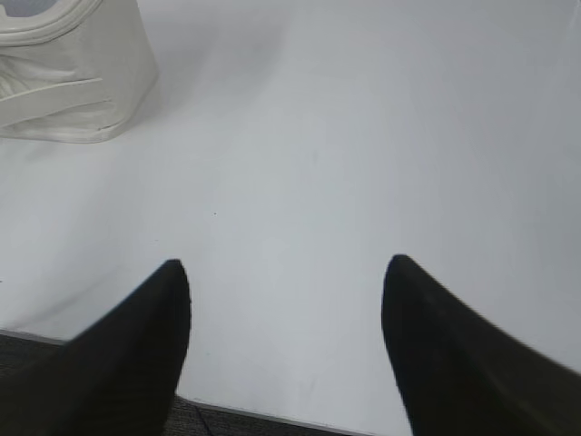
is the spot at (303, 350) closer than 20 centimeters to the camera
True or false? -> False
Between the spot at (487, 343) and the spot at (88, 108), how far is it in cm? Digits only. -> 41.1
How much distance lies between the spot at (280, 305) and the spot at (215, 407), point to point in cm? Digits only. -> 8.1
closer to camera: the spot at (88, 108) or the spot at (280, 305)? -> spot at (280, 305)
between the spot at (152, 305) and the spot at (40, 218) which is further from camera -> spot at (40, 218)
